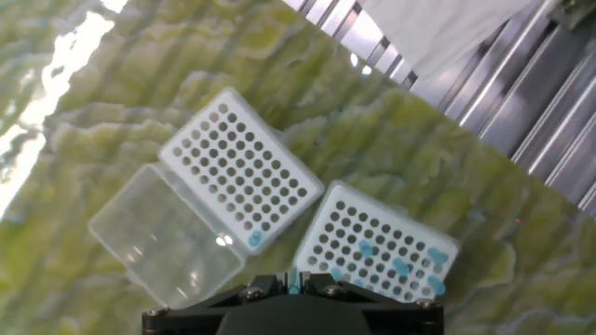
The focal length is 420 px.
Query: Compute the depth of the spot at [392, 232] in camera coordinates. Tell me briefly.
Result: Close to 13.7 in.
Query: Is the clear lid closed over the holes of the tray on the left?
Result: No, it's open.
Query: Estimate the camera's range to the mostly empty holder at [240, 177]. Tell me briefly.
Result: 14.0 in or so.
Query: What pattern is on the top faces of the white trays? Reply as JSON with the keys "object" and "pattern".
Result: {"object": "white trays", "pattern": "grid of round holes"}
Query: Tell me how far into the scene the spot at [68, 54] sits, measured from the camera. Tell me briefly.
Result: Its depth is about 15.8 in.
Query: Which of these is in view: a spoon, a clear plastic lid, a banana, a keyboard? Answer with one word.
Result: Lid
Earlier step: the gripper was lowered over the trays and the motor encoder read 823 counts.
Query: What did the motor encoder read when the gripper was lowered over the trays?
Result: The motor encoder read 823 counts.
